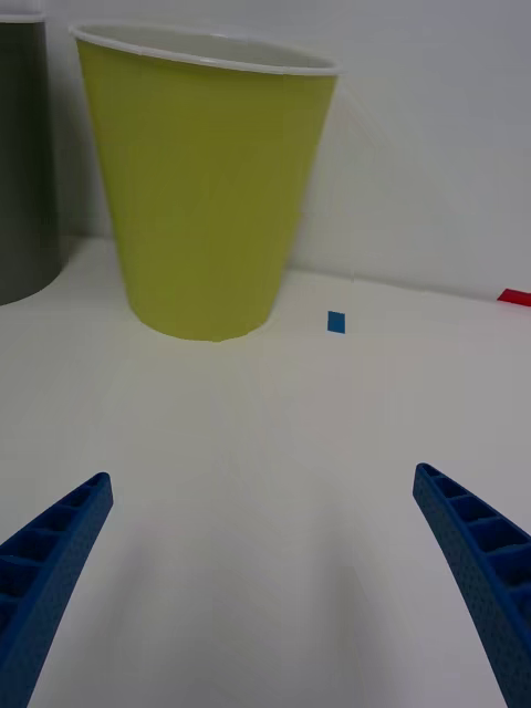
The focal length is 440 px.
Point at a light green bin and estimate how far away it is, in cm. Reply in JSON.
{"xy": [205, 170], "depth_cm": 30.4}
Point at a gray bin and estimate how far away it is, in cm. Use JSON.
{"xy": [28, 217], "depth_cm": 39.5}
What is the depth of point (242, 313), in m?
0.41
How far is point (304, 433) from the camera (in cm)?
34.9
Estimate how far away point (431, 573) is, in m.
0.27
